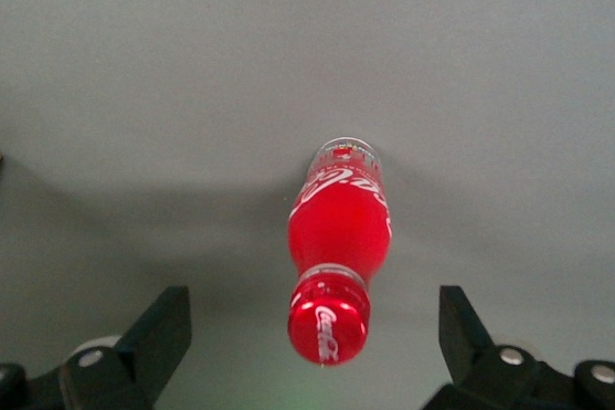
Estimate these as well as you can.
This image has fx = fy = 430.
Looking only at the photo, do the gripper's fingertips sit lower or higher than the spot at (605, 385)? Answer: higher
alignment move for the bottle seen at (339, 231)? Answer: right 0.4 inches, then up 0.6 inches
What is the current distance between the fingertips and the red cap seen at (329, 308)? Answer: 0.5 inches
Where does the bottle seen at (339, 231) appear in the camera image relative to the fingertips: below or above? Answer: above
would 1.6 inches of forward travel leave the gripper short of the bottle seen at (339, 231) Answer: no
